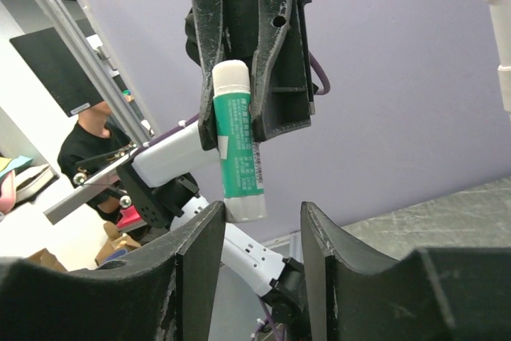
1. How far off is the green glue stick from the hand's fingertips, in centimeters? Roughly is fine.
3 cm
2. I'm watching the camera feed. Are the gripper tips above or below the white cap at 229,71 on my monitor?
below
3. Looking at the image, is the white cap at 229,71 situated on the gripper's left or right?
left
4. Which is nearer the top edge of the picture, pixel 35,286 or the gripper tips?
the gripper tips
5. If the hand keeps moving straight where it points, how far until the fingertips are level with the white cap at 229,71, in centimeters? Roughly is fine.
4 cm
